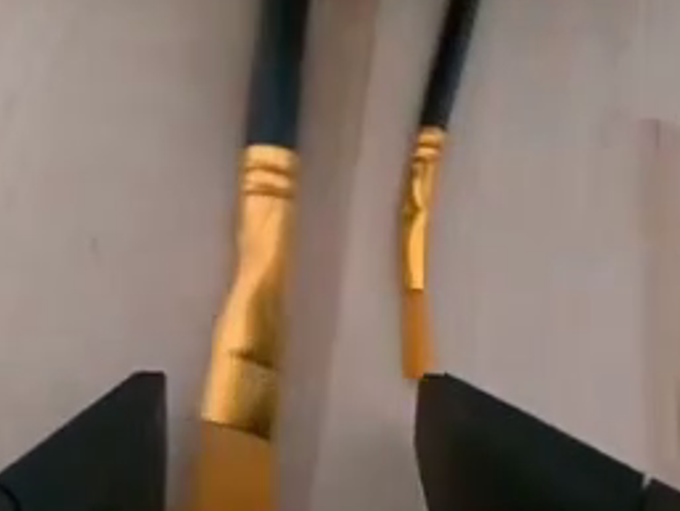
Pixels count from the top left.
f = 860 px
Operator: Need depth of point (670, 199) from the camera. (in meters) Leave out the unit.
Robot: 0.147
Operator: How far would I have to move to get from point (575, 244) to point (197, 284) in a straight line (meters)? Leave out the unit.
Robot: 0.059
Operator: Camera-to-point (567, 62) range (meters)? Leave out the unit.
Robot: 0.154
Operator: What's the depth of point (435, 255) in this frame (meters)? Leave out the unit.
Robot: 0.132
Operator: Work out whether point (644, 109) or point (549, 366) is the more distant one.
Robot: point (644, 109)
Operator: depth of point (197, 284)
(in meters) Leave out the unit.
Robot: 0.120
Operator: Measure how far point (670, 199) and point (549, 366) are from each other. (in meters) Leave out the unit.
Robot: 0.039
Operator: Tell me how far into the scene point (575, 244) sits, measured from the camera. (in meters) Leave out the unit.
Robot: 0.139
